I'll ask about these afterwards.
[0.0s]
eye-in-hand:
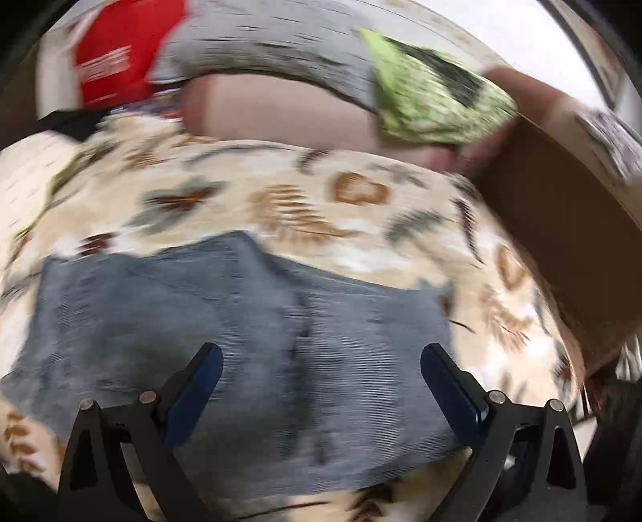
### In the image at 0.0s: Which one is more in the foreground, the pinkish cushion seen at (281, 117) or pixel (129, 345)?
pixel (129, 345)

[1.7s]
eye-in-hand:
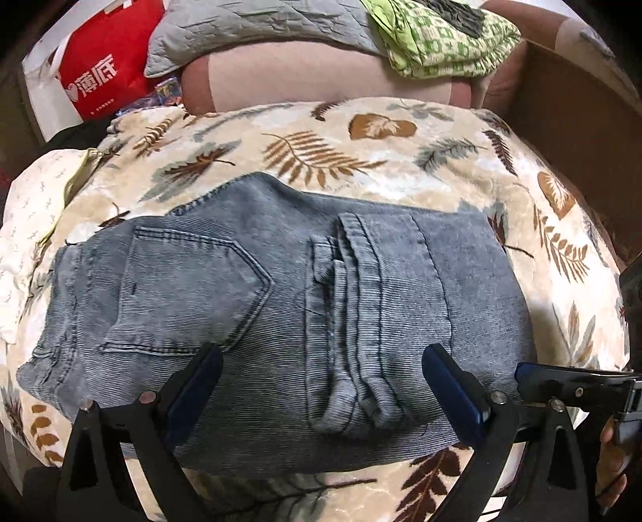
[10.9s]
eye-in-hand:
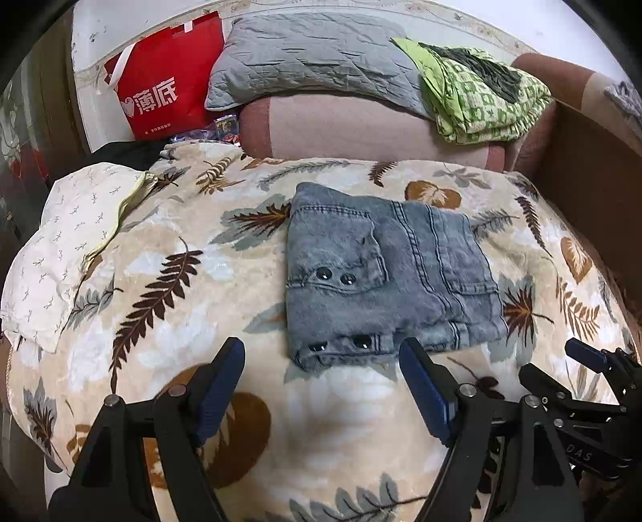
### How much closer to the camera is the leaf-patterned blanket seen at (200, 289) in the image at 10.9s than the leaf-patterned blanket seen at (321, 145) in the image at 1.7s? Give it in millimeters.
49

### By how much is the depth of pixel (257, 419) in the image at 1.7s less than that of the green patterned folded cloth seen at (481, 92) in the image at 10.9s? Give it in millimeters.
258

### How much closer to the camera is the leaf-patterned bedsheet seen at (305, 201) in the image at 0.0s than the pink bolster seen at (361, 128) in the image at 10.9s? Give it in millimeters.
160

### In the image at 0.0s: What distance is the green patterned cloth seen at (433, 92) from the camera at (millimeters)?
428

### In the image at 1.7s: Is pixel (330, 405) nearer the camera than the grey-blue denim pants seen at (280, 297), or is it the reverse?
pixel (330, 405)

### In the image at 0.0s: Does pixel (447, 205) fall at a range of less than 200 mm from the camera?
no

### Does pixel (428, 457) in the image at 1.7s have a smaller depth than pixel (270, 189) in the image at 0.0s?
yes

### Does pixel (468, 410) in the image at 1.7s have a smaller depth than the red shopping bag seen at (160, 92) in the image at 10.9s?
yes

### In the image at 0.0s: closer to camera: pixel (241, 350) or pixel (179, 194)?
pixel (241, 350)

